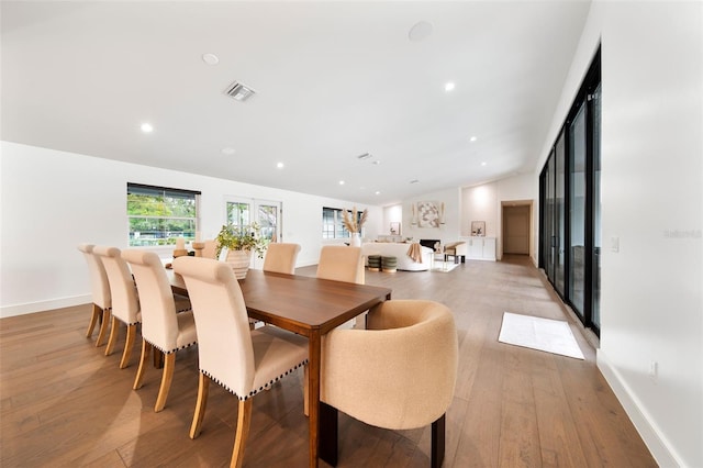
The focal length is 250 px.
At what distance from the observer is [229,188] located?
5.54m

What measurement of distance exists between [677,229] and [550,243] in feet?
15.1

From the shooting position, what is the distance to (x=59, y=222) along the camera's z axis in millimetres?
3520

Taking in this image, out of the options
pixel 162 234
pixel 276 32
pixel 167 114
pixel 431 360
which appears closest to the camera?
pixel 431 360

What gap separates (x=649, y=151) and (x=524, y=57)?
7.15 feet

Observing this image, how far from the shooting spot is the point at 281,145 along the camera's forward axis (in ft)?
14.0

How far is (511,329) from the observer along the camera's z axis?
110 inches

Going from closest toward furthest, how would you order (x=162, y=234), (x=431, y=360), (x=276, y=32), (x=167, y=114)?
(x=431, y=360), (x=276, y=32), (x=167, y=114), (x=162, y=234)

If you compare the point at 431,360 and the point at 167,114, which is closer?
the point at 431,360

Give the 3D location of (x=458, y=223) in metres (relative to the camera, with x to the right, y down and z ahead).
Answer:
(4.09, -0.40, 9.47)

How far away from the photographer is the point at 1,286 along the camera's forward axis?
124 inches

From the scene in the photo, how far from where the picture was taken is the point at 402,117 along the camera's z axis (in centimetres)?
379

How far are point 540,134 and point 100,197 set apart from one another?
811 centimetres

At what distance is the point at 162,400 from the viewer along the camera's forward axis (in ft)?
5.16

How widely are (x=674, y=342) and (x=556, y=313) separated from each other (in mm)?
2620

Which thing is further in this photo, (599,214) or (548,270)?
(548,270)

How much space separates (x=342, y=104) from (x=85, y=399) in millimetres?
3663

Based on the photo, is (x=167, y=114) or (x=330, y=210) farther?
(x=330, y=210)

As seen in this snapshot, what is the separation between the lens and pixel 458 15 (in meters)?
2.06

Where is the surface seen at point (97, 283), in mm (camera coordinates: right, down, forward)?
(-2552, 502, 2490)

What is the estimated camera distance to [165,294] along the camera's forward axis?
155 centimetres

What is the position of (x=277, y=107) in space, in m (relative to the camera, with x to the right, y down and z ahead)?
(-0.94, -1.62, 3.16)

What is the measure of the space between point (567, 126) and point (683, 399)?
354 cm
